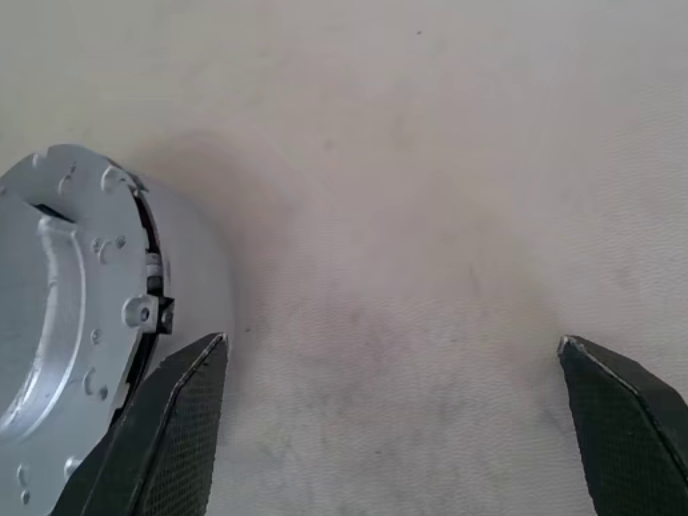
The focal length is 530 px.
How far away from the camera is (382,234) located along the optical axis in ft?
0.413

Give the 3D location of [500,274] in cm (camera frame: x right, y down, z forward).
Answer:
(3.4, 0.3, 11.3)

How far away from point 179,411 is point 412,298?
0.198 ft

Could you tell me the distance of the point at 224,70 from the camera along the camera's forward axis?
162 millimetres

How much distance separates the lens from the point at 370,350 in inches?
4.65

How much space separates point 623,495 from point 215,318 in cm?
8.6

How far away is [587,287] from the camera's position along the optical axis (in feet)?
0.353

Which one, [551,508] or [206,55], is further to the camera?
[206,55]

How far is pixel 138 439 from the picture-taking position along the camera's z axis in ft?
0.222

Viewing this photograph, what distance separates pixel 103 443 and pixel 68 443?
4.8 centimetres

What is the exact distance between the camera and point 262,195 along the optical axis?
0.143 meters

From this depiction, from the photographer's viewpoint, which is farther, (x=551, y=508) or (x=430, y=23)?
(x=430, y=23)

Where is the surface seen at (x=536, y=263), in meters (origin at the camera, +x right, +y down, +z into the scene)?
(0.041, 0.001, 0.112)

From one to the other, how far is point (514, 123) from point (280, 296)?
0.226ft

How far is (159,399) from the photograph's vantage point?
7.5 centimetres

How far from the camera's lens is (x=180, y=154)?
158 mm

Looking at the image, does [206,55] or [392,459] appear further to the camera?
[206,55]

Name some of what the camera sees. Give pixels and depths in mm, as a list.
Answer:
- pale table (448,115): 130 mm
